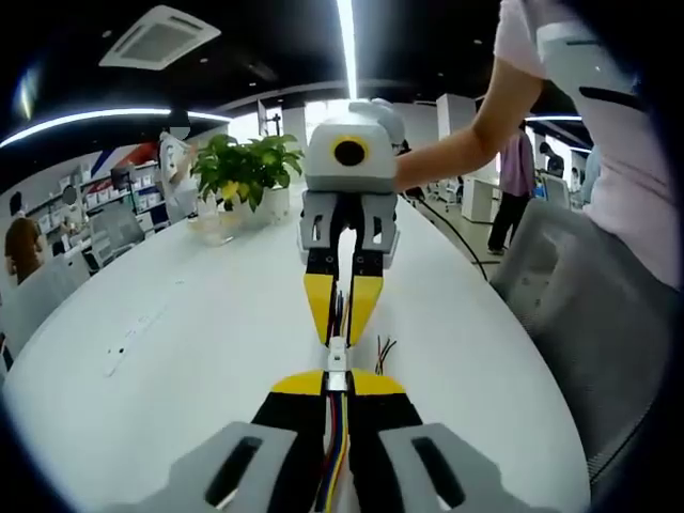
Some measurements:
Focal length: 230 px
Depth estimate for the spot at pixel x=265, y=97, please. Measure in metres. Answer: It's 4.208 metres away.
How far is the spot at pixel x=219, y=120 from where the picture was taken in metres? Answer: 4.663 metres or so.
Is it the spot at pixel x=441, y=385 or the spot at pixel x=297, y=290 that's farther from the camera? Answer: The spot at pixel x=297, y=290 is more distant.
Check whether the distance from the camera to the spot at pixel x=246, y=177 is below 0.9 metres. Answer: Yes
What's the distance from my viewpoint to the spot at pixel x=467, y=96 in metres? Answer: Estimated at 3.559 metres.
